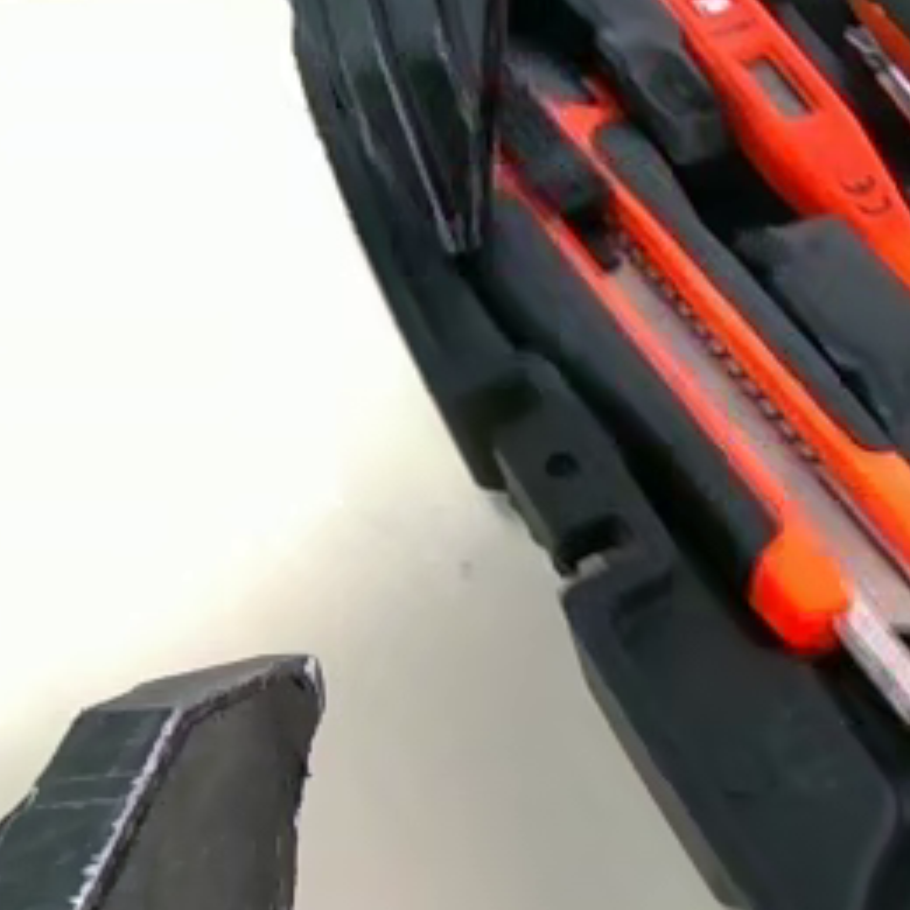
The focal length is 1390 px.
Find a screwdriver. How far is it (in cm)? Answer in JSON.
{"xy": [799, 134], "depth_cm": 22.9}
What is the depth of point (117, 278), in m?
0.251
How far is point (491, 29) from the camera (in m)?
0.184
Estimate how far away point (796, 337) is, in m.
0.202
